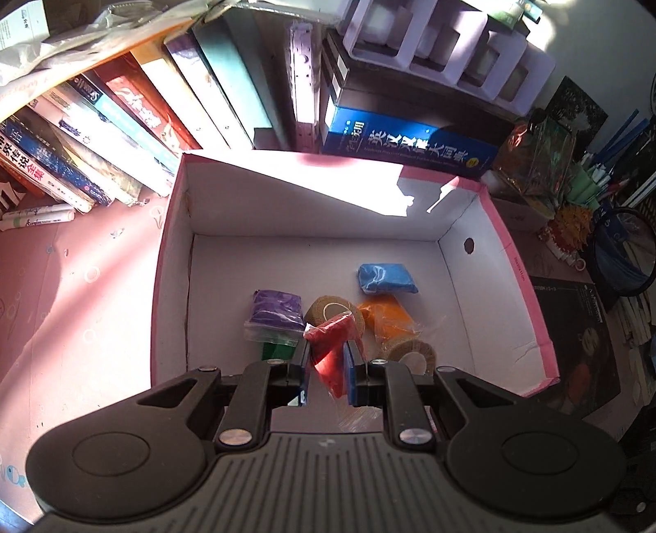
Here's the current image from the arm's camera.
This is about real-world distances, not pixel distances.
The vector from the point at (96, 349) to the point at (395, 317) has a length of 273 mm.
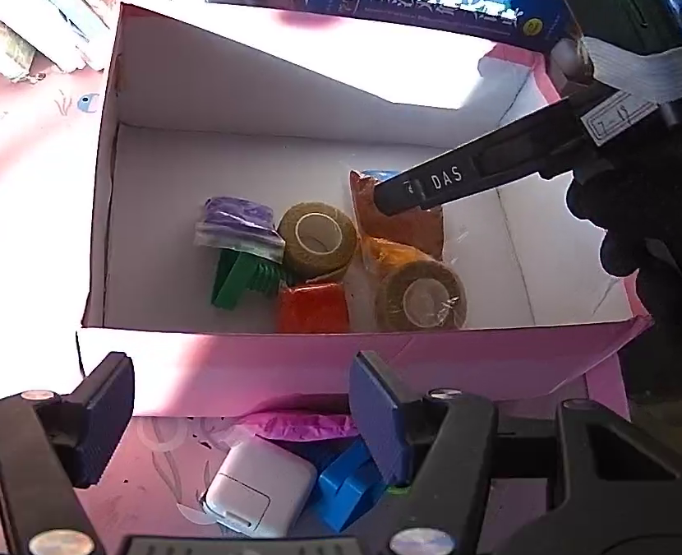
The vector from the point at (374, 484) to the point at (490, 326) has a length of 149 mm.
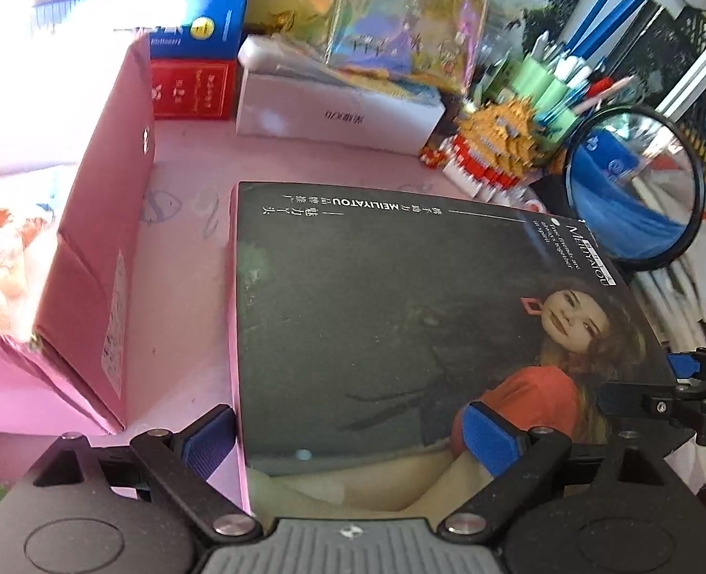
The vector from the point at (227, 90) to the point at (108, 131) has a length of 177 mm.
